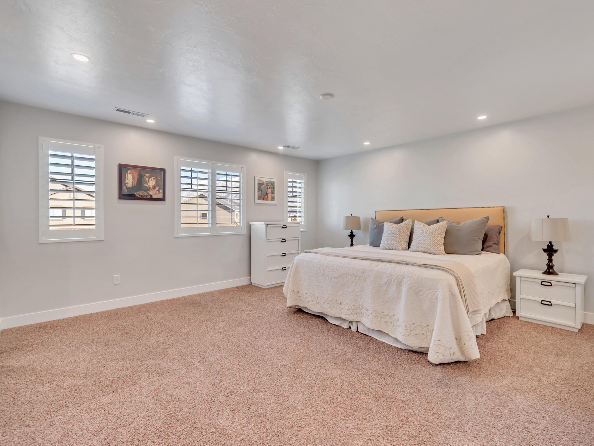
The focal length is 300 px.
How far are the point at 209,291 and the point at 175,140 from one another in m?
2.18

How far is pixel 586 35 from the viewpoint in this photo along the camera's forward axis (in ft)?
6.11

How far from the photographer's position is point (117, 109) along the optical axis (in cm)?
325

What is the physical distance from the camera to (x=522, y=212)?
3459 mm

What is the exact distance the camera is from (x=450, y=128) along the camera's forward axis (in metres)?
3.80

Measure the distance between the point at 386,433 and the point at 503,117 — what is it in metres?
3.49

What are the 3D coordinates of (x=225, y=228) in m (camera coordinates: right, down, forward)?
(-1.10, 0.09, 4.68)

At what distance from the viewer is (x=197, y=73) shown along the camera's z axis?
7.98 ft

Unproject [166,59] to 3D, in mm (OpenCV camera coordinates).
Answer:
(-952, -1194, 2229)

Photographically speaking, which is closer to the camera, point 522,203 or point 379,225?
point 522,203

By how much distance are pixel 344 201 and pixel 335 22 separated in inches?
150

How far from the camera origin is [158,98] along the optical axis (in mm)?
2938

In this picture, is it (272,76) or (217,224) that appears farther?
(217,224)

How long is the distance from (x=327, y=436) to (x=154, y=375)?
4.29 ft

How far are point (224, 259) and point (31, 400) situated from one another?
290 cm

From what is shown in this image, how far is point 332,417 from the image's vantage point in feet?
5.39

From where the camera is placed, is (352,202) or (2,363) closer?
(2,363)

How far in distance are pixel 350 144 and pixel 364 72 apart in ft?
7.62

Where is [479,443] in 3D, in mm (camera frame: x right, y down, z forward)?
(881, 1060, 1419)

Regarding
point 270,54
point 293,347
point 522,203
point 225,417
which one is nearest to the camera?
point 225,417

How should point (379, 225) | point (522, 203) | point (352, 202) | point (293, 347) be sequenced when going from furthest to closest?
point (352, 202)
point (379, 225)
point (522, 203)
point (293, 347)

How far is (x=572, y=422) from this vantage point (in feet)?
5.08

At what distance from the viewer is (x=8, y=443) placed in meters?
1.51
